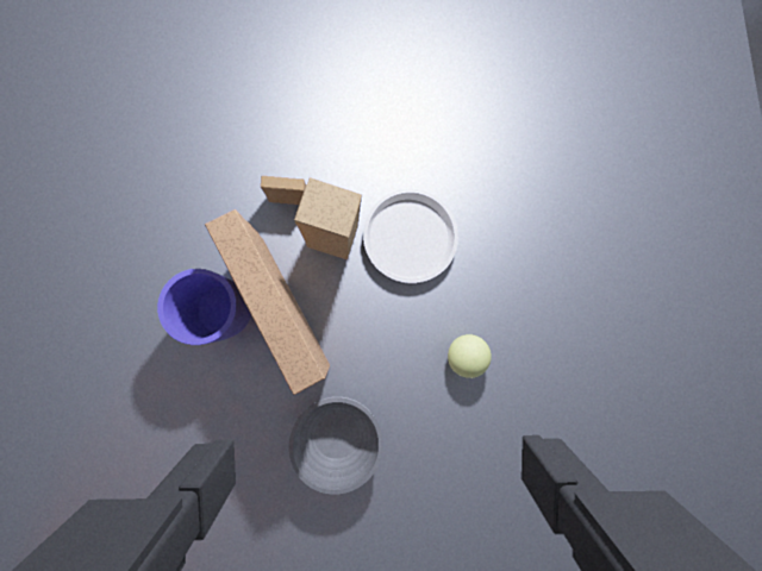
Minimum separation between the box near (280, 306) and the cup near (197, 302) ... 1.1 cm
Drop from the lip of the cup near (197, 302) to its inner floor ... 7.7 cm
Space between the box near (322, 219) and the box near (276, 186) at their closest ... 1.4 cm
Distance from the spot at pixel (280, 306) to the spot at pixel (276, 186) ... 13.5 cm
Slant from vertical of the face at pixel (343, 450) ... 88°
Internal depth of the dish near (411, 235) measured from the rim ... 1.4 cm
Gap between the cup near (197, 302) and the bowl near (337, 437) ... 9.7 cm
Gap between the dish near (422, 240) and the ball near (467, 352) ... 6.6 cm
